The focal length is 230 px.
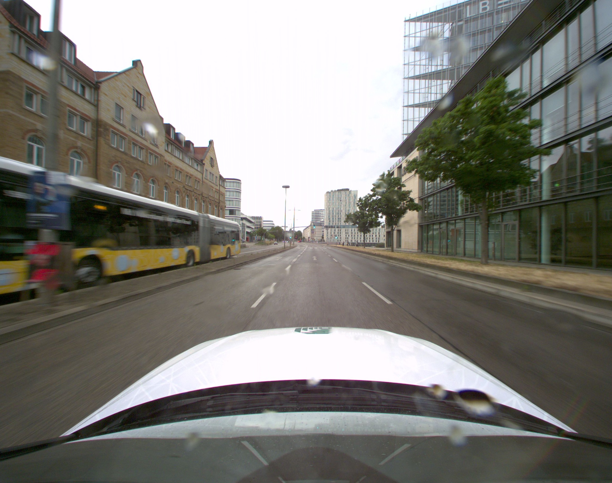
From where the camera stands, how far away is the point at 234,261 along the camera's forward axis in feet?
49.9

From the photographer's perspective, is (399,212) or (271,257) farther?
(399,212)

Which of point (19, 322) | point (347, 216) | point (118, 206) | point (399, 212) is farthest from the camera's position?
point (347, 216)

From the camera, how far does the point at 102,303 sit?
5.16m

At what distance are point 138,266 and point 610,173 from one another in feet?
83.6

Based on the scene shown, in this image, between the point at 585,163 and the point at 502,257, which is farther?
the point at 502,257

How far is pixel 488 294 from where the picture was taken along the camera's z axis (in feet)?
22.0

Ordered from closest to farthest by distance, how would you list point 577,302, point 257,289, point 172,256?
point 577,302 → point 257,289 → point 172,256

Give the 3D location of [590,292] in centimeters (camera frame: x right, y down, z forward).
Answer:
(609, 112, 497)

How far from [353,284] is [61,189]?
26.4 feet

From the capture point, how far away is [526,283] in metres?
6.09

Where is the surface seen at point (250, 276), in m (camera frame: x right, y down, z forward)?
(-2.66, 1.60, 10.22)

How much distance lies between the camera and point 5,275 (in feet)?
17.0

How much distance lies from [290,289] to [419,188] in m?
30.7

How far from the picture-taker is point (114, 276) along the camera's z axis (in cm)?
798

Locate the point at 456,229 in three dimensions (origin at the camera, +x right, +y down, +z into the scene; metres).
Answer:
(15.52, -1.08, 24.25)

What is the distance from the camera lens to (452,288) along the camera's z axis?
289 inches

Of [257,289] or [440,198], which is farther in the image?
[440,198]

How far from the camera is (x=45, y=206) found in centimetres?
475

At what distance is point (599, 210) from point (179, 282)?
76.3 ft

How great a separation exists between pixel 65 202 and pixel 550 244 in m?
23.8

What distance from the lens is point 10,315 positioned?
13.3ft

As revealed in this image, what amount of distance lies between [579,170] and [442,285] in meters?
13.4
